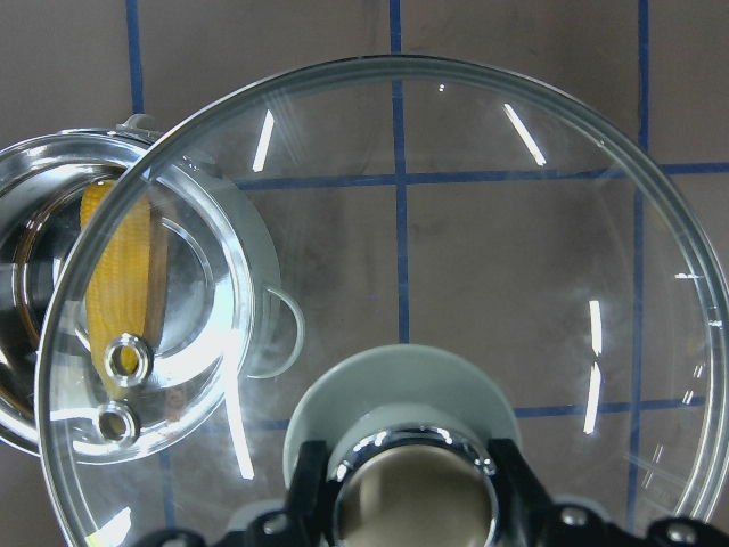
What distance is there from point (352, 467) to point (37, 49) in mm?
525

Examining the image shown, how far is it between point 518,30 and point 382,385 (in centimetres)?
44.9

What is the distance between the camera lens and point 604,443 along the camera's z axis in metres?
0.495

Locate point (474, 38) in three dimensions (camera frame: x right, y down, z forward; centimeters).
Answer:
(9.6, -21.7, 49.1)

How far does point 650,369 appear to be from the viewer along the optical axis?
0.454m

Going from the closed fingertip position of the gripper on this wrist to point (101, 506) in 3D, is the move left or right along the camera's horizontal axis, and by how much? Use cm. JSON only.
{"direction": "left", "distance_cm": 10.2}

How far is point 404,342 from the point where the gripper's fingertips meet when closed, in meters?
0.358

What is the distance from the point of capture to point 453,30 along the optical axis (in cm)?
49.0

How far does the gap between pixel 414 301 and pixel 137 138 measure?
0.280 meters

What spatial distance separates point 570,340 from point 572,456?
0.115 metres

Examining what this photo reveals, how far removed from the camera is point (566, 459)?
51.6 cm

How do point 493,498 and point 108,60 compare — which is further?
point 108,60

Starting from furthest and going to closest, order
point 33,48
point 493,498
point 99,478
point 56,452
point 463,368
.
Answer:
point 33,48, point 99,478, point 56,452, point 463,368, point 493,498

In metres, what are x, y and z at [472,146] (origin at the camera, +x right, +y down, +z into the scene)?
(0.094, -0.116, 0.492)

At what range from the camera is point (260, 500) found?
24.3 centimetres

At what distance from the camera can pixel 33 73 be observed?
0.481m

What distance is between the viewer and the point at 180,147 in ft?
0.554

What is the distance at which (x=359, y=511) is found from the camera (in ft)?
0.415

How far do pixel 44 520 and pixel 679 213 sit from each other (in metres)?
0.616

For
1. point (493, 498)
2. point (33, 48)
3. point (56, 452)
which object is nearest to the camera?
point (493, 498)

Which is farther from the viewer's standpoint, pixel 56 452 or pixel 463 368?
pixel 56 452

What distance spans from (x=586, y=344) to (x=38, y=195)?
490 millimetres

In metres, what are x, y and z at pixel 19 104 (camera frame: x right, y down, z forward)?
(-0.325, -0.153, 0.483)

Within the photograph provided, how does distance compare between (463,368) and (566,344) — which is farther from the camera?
(566,344)

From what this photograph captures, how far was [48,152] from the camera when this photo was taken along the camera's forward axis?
36.6 cm

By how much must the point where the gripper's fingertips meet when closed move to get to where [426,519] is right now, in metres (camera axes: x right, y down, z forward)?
(0.002, 0.000, -0.033)

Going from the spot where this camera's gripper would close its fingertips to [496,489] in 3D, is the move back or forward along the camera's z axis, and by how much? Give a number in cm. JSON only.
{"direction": "back", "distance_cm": 1.9}
